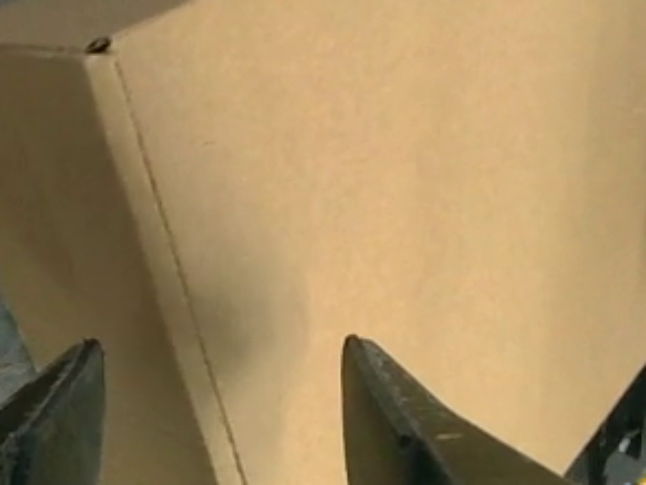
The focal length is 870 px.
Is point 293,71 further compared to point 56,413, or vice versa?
point 293,71

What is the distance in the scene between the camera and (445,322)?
20.6cm

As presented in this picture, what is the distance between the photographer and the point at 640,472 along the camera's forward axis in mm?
511

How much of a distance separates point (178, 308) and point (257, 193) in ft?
0.081

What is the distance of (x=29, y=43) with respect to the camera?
129 millimetres

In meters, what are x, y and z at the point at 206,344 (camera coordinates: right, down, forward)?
(-0.020, 0.017, 0.146)

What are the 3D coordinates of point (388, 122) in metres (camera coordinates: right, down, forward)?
(0.013, -0.024, 0.175)

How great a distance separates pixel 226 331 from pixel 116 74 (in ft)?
0.163

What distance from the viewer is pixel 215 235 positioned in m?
0.143

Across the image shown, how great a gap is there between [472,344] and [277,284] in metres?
0.077

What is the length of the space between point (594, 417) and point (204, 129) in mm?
201

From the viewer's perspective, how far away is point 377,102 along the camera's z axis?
0.171 meters

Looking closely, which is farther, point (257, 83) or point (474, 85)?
point (474, 85)

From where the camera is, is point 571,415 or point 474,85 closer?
point 474,85

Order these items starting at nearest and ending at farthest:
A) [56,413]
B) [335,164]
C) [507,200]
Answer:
[56,413]
[335,164]
[507,200]

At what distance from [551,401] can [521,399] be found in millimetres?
21

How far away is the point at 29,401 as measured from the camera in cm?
10.9

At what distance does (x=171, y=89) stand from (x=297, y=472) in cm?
8.3

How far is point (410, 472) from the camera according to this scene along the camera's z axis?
93 mm

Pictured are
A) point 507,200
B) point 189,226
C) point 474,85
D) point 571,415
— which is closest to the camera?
point 189,226

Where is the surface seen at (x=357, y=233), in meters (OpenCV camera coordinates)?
(0.006, -0.002, 0.174)

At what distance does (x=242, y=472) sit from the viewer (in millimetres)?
160

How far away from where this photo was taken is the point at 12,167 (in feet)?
0.485
